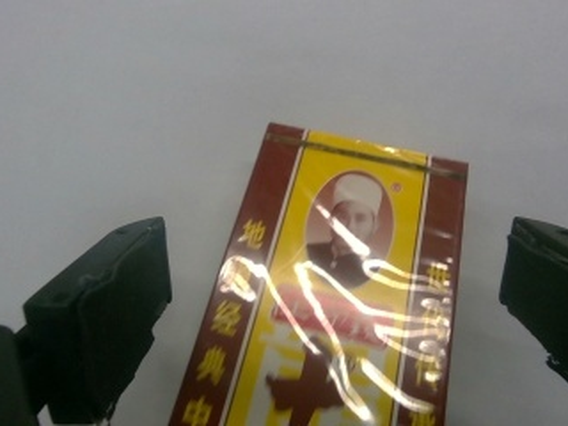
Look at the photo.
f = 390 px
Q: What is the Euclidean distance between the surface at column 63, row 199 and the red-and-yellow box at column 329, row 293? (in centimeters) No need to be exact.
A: My estimate is 10 cm.
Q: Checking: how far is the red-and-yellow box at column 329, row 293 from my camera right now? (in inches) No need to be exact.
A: Estimated at 4 in.
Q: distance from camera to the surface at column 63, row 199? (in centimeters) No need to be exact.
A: Estimated at 13 cm.
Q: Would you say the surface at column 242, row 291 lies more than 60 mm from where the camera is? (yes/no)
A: Yes.
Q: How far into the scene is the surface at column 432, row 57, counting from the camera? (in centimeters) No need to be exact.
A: 15 cm or so.
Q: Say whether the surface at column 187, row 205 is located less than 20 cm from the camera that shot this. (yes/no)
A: Yes.
